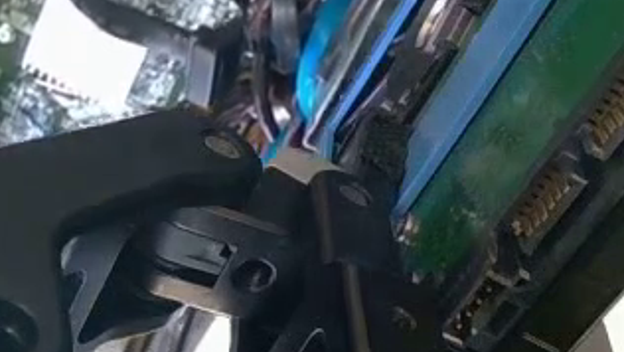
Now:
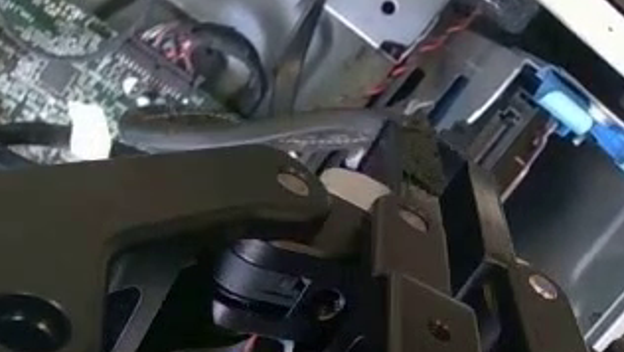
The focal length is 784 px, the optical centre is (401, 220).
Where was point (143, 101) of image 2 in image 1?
out of view
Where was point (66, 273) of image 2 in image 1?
on the gripper
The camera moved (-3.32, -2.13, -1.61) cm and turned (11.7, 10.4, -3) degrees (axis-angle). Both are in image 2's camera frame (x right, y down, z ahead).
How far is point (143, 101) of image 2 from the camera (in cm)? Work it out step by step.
In image 1: out of view, so can't triangulate
Depth ≈ 32.5 cm
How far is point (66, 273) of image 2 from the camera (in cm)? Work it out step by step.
In image 1: it moves with the camera, so can't triangulate
Depth ≈ 7.5 cm
